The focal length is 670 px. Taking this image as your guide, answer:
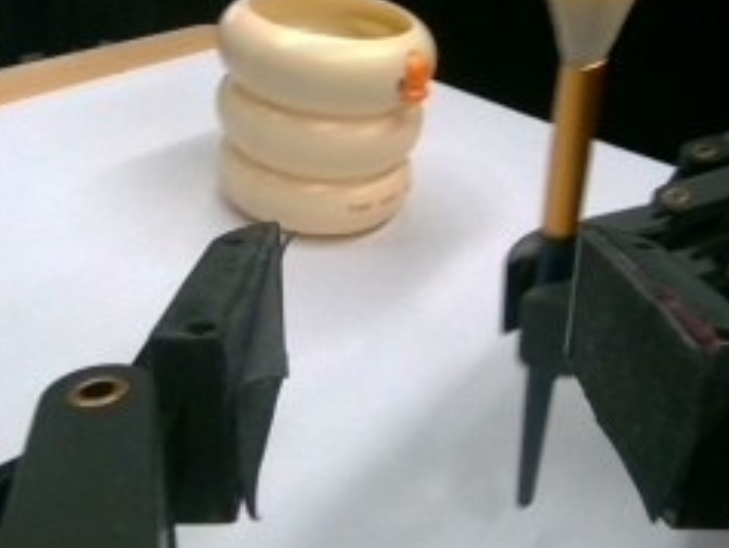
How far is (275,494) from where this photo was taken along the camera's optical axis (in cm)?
21.7

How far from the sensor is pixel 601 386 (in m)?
0.098

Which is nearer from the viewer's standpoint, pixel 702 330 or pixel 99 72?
pixel 702 330

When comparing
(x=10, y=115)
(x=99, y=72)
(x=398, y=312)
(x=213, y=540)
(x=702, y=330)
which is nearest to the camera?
(x=702, y=330)

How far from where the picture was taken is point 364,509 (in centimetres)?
21.7

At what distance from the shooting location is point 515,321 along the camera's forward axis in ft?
0.502

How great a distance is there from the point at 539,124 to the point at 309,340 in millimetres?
304

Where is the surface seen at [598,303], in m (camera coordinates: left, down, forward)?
(-0.034, 0.004, 0.097)

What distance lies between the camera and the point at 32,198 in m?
0.328

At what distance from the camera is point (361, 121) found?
29.7 cm

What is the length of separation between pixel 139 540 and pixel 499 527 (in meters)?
0.189

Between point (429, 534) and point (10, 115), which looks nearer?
point (429, 534)

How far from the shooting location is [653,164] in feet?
1.523

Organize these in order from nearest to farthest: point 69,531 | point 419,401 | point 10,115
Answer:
1. point 69,531
2. point 419,401
3. point 10,115

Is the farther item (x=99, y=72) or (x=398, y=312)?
(x=99, y=72)

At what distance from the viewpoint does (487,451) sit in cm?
24.4

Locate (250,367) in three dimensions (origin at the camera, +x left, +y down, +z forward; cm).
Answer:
(1.4, 1.2, 8.5)

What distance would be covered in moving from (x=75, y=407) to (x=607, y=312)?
0.069m

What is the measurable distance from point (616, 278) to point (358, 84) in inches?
8.22

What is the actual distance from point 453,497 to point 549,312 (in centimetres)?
11.4

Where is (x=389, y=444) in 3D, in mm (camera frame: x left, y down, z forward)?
(-9, 60, 240)

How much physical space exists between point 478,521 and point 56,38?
2038 mm

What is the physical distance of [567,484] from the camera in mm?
238
